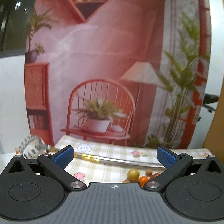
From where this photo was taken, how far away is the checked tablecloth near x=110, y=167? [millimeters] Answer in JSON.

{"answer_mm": 494}

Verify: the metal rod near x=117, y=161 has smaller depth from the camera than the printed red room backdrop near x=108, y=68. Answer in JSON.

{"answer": true}

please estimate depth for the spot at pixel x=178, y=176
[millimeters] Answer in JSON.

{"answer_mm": 66}

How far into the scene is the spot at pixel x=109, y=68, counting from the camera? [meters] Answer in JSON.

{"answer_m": 0.684}

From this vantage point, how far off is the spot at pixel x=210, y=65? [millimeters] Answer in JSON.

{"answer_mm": 966}

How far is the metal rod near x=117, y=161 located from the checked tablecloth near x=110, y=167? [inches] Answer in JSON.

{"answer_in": 1.6}

